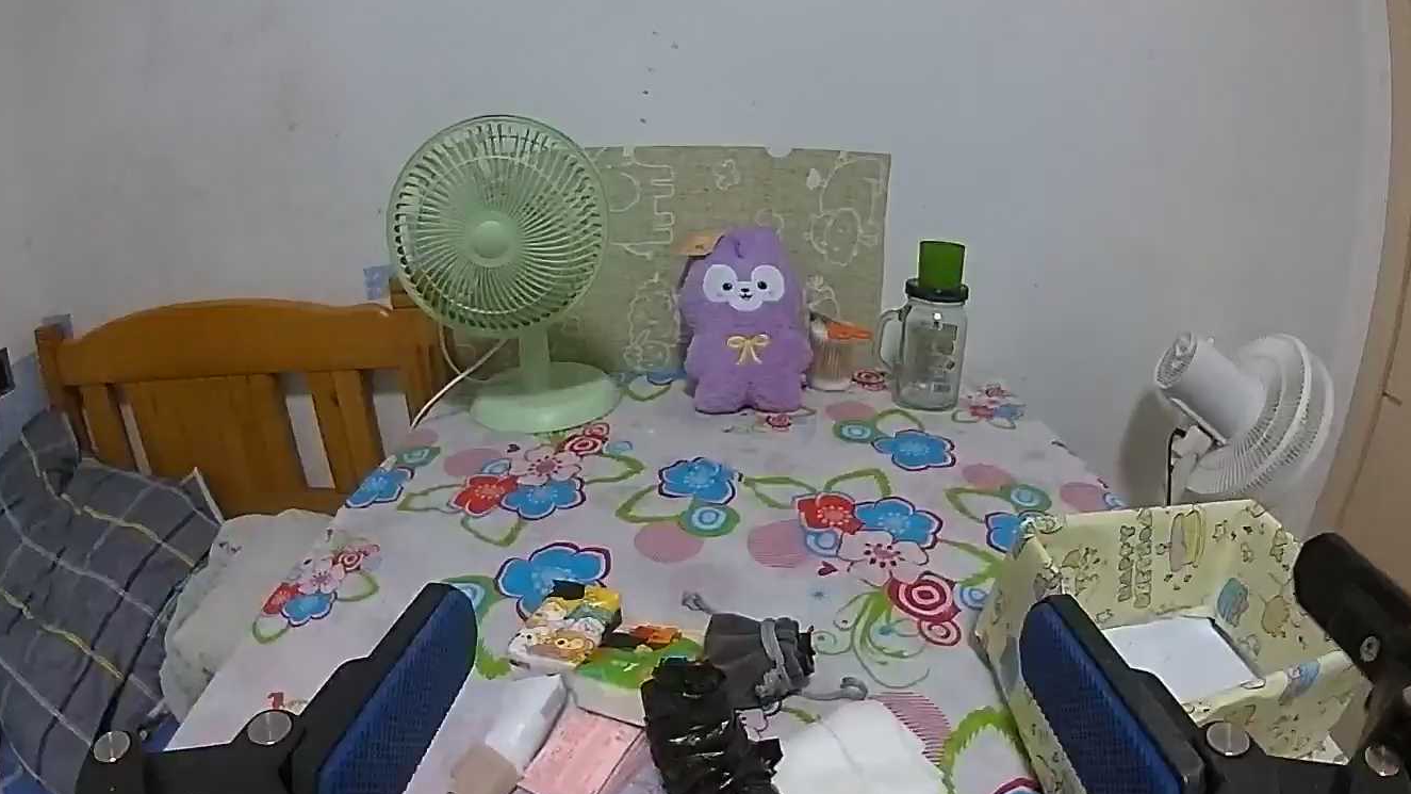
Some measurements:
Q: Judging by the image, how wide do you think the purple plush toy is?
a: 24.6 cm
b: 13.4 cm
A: b
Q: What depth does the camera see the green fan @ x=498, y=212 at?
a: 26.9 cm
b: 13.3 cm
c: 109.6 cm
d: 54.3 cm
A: d
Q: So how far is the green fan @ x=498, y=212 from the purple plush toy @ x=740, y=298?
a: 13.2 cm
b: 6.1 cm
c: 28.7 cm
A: c
